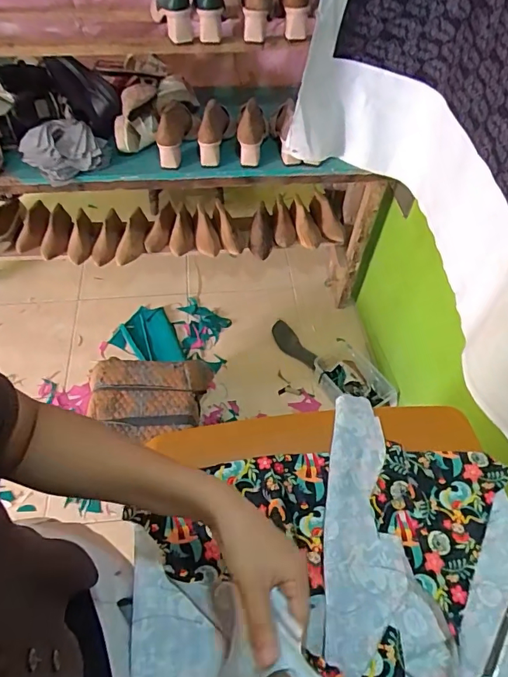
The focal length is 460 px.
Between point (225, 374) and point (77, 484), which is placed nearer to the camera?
point (77, 484)

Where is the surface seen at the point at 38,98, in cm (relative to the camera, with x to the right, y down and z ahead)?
(-53.9, -59.9, 113.8)

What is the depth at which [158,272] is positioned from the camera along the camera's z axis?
1.708m

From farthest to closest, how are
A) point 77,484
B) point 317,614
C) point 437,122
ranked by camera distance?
point 437,122 > point 317,614 > point 77,484

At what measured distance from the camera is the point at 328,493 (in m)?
0.566

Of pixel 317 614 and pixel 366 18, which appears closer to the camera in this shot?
pixel 317 614

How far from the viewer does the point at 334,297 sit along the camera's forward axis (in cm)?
165.2

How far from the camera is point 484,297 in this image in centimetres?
81.1

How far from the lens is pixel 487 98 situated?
32.55 inches

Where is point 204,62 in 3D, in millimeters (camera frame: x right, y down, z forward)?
(-145, -804, 1323)

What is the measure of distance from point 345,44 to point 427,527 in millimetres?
974

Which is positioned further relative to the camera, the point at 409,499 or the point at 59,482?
the point at 409,499

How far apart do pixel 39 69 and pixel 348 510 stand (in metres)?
1.217

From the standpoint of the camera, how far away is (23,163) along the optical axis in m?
1.079

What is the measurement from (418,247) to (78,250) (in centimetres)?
103.0

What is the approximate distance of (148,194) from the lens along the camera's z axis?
1.830 metres

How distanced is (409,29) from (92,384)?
3.577ft

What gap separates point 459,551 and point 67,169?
3.586ft

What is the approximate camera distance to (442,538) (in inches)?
22.37

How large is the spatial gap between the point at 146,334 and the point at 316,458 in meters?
1.086

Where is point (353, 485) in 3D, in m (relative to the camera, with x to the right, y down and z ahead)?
(0.128, 0.189, 0.585)

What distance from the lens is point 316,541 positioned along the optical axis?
55.5 cm

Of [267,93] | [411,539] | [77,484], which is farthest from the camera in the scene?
[267,93]
